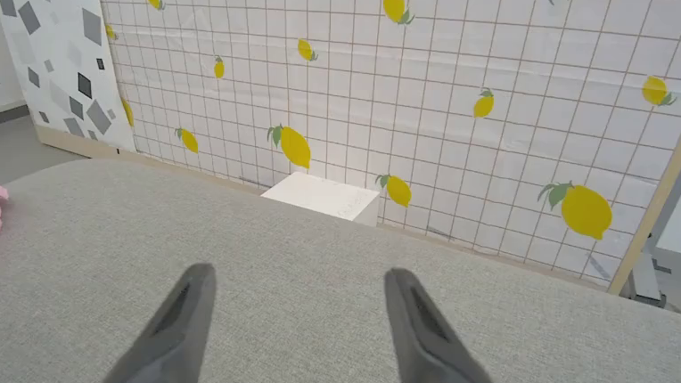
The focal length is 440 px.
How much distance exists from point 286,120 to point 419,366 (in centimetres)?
96.7

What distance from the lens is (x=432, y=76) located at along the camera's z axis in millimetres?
845

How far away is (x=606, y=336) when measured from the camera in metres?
0.316

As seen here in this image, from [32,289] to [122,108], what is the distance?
1070 mm

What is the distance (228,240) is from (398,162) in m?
0.596

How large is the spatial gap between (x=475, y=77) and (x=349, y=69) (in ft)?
0.775

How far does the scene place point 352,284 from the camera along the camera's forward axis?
0.348 metres

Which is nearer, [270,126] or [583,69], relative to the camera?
[583,69]

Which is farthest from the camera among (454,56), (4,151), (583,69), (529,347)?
(4,151)

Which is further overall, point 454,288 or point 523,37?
point 523,37

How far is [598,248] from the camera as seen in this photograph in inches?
32.54

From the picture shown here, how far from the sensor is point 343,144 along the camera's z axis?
3.220ft

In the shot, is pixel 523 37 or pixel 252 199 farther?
pixel 523 37

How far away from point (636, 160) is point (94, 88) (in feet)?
4.374

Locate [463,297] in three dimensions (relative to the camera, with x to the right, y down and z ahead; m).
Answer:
(0.094, 0.081, 0.345)

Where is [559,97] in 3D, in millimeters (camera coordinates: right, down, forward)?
(347, -147, 769)

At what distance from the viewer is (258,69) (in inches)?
39.40

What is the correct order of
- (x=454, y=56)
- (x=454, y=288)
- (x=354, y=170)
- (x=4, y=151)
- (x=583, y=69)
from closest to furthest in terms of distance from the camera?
(x=454, y=288)
(x=583, y=69)
(x=454, y=56)
(x=354, y=170)
(x=4, y=151)

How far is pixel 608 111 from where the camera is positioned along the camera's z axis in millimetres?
746

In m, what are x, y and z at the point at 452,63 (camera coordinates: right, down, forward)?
(0.191, -0.219, 0.821)

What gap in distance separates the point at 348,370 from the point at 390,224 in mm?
737

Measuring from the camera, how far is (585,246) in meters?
0.835

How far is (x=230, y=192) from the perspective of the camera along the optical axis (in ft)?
1.667
